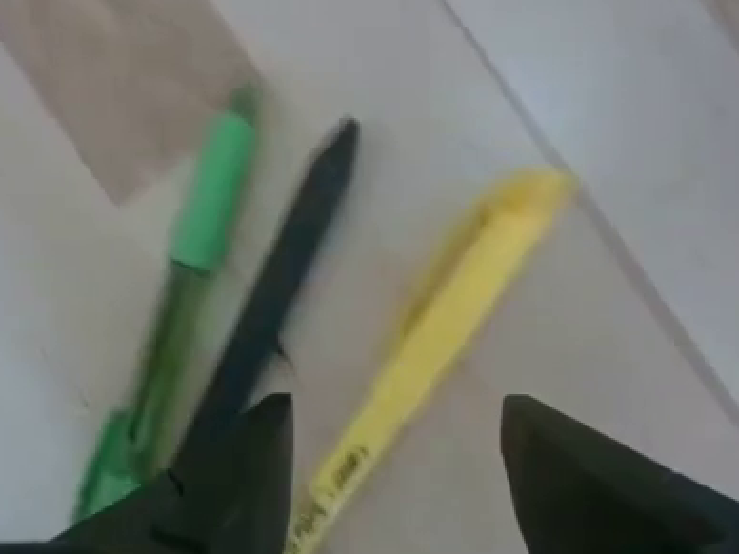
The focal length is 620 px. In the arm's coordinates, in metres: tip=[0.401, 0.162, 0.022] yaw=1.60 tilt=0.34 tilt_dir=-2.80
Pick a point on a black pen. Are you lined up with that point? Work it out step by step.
Black pen: at (282, 278)
Going straight down, the gripper lands at: (402, 397)
Offset right in the picture: about -0.026 m
Offset up in the picture: about 0.026 m
Picture right, in the arm's axes = (cos(yaw), sin(yaw)) = (cos(1.60), sin(1.60)) = (-0.029, 1.000)
Picture up, in the arm's axes = (-sin(yaw), cos(yaw)) = (-1.000, -0.029)
Move = offset right * picture right + offset up * picture up = -0.026 * (-0.029, 1.000) + 0.026 * (-1.000, -0.029) = (-0.025, -0.027) m
Goal = tip + move = (0.401, 0.162) + (-0.025, -0.027) = (0.376, 0.135) m
Length of the move = sqrt((-0.025)^2 + (-0.027)^2) = 0.037 m
Lined up (within 0.02 m)? 0.037 >= 0.02, so no
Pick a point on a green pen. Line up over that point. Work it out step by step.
Green pen: at (197, 252)
Going straight down, the gripper lands at: (402, 397)
Offset right in the picture: about -0.045 m
Offset up in the picture: about 0.031 m
Picture right, in the arm's axes = (cos(yaw), sin(yaw)) = (cos(1.60), sin(1.60)) = (-0.029, 1.000)
Picture up, in the arm's axes = (-sin(yaw), cos(yaw)) = (-1.000, -0.029)
Move = offset right * picture right + offset up * picture up = -0.045 * (-0.029, 1.000) + 0.031 * (-1.000, -0.029) = (-0.030, -0.046) m
Goal = tip + move = (0.401, 0.162) + (-0.030, -0.046) = (0.371, 0.116) m
Length of the move = sqrt((-0.030)^2 + (-0.046)^2) = 0.055 m
Lined up before moving (within 0.02 m)? 0.055 >= 0.02, so no
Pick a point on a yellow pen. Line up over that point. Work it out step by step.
Yellow pen: at (444, 337)
Going straight down, the gripper lands at: (402, 397)
Offset right in the picture: about 0.008 m
Offset up in the picture: about 0.013 m
Picture right, in the arm's axes = (cos(yaw), sin(yaw)) = (cos(1.60), sin(1.60)) = (-0.029, 1.000)
Picture up, in the arm's axes = (-sin(yaw), cos(yaw)) = (-1.000, -0.029)
Move = offset right * picture right + offset up * picture up = 0.008 * (-0.029, 1.000) + 0.013 * (-1.000, -0.029) = (-0.013, 0.008) m
Goal = tip + move = (0.401, 0.162) + (-0.013, 0.008) = (0.388, 0.170) m
Length of the move = sqrt((-0.013)^2 + 0.008^2) = 0.015 m
Lined up before moving (within 0.02 m)? 0.015 < 0.02, so yes
